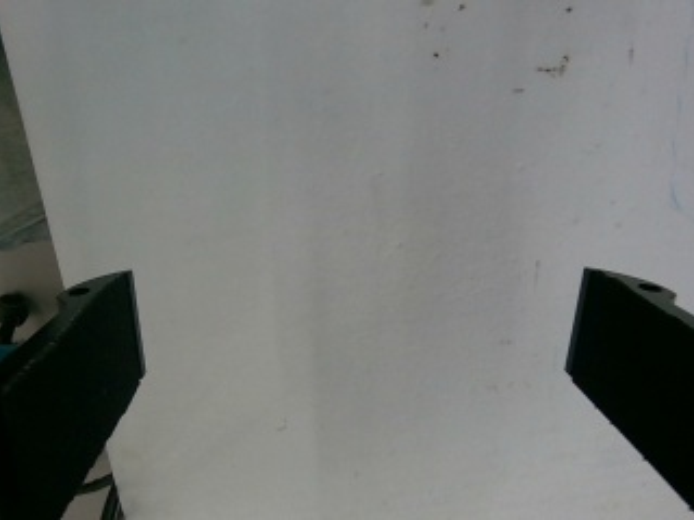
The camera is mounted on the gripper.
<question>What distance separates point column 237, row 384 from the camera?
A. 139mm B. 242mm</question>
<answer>B</answer>
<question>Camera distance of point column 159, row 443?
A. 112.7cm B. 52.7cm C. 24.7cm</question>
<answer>C</answer>
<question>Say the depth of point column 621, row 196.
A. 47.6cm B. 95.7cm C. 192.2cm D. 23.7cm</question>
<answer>D</answer>
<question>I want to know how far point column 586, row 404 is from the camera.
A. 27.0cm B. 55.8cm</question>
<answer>A</answer>
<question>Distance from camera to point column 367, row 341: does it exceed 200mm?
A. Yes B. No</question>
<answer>A</answer>
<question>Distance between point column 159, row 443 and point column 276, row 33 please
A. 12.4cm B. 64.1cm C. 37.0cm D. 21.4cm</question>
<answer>D</answer>
